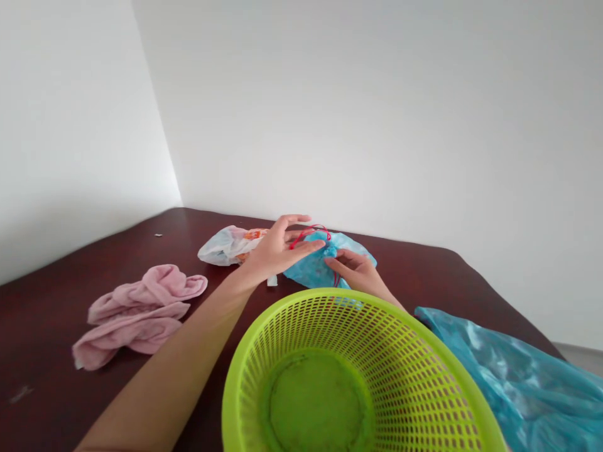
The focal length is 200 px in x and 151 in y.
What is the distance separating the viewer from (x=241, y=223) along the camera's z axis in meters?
0.877

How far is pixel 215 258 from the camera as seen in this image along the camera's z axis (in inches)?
21.20

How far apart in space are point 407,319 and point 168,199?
1.014 metres

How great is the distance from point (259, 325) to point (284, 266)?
0.355 ft

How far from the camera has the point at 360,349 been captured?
1.176 feet

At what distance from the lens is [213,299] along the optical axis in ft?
0.970

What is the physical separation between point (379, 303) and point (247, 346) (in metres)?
0.197

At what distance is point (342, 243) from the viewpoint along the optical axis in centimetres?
56.1

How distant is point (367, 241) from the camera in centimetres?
92.7

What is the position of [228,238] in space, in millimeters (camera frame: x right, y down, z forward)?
(-213, 49, 569)

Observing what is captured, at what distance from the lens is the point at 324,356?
40.0 centimetres

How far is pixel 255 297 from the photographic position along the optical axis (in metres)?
0.546

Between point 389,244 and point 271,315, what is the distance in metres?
0.792

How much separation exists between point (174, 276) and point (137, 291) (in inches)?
2.99

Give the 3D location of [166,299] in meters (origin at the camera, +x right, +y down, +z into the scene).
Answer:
(-0.288, 0.208, 0.415)

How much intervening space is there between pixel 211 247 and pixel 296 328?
0.355 meters

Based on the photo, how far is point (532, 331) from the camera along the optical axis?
54.7 cm

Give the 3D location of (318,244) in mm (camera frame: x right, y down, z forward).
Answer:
(29, 44, 338)
